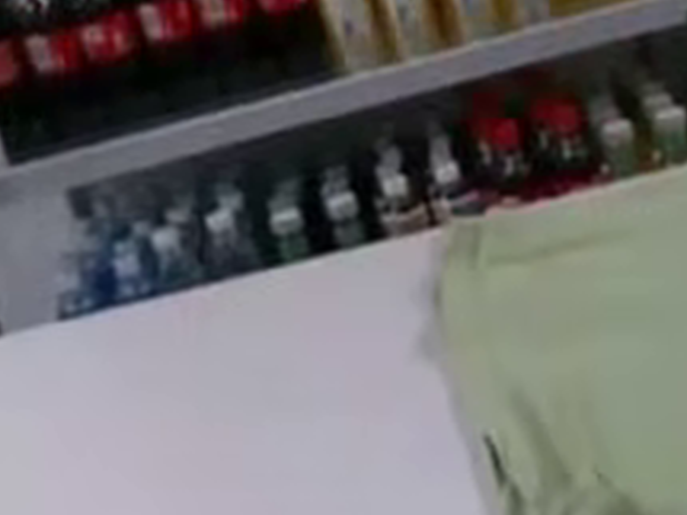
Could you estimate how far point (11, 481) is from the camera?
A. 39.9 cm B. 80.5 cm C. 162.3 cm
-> A. 39.9 cm
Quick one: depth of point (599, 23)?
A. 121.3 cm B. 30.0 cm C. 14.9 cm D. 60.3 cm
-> A. 121.3 cm
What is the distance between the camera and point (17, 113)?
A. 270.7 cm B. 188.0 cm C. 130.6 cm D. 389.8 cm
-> C. 130.6 cm
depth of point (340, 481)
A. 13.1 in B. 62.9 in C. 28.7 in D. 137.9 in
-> A. 13.1 in
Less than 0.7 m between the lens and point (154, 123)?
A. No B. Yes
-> A. No
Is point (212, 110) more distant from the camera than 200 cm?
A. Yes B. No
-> B. No
